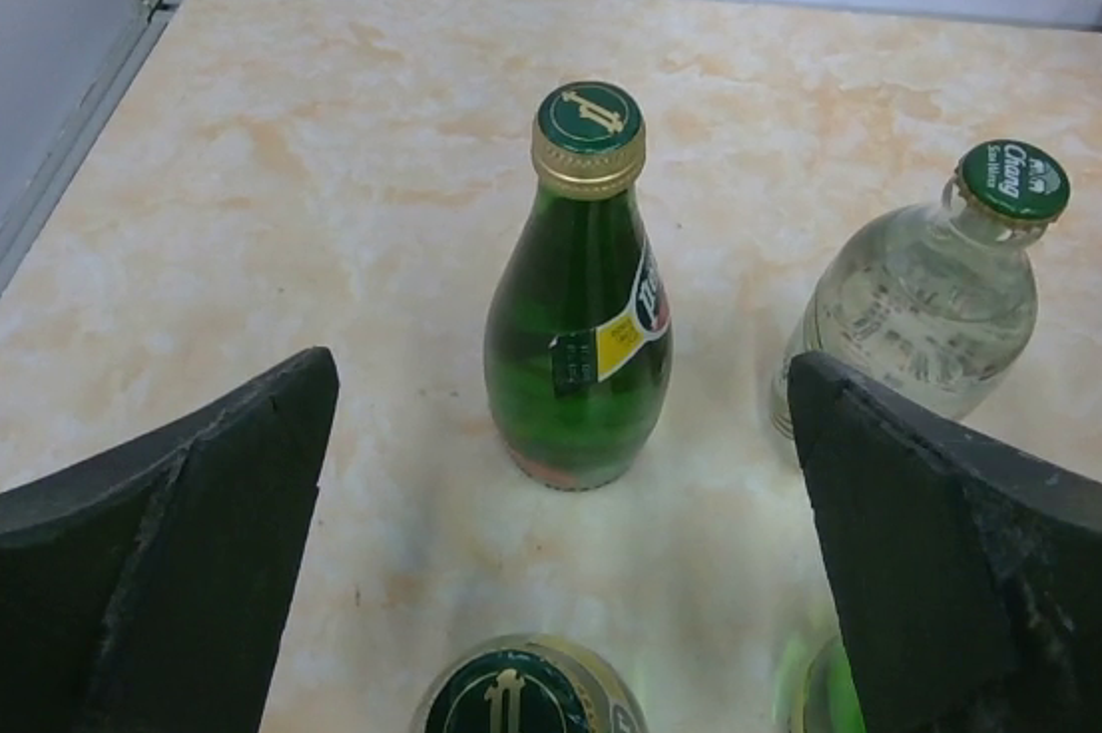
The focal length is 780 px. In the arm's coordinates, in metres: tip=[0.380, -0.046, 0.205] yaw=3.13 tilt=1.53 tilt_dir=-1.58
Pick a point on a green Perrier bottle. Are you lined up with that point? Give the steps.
Green Perrier bottle: at (576, 323)
Where the gripper would land, going straight down: (560, 615)
Error right in the image ≈ 0.003 m
Error up in the image ≈ 0.049 m
Image right, in the arm's axes = (cos(yaw), sin(yaw)) = (cos(3.13), sin(3.13)) = (-1.000, 0.012)
Image up, in the arm's axes = (-sin(yaw), cos(yaw)) = (-0.012, -1.000)
Move = error right · image right + error up · image up = 0.003 · (-1.000, 0.012) + 0.049 · (-0.012, -1.000) = (-0.004, -0.049) m
Goal = tip + move = (0.380, -0.046) + (-0.004, -0.049) = (0.376, -0.095) m
Distance to move = √((-0.004)² + (-0.049)²) = 0.049 m
Lined up (within 0.02 m)? 0.049 ≥ 0.02, so no
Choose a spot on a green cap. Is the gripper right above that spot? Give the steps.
Green cap: at (1011, 178)
Where the gripper would land, going straight down: (560, 615)
Error right in the image ≈ 0.115 m
Error up in the image ≈ 0.066 m
Image right, in the arm's axes = (cos(yaw), sin(yaw)) = (cos(3.13), sin(3.13)) = (-1.000, 0.012)
Image up, in the arm's axes = (-sin(yaw), cos(yaw)) = (-0.012, -1.000)
Move = error right · image right + error up · image up = 0.115 · (-1.000, 0.012) + 0.066 · (-0.012, -1.000) = (-0.116, -0.065) m
Goal = tip + move = (0.380, -0.046) + (-0.116, -0.065) = (0.264, -0.111) m
Distance to move = √((-0.116)² + (-0.065)²) = 0.133 m
Lined up (within 0.02 m)? 0.133 ≥ 0.02, so no
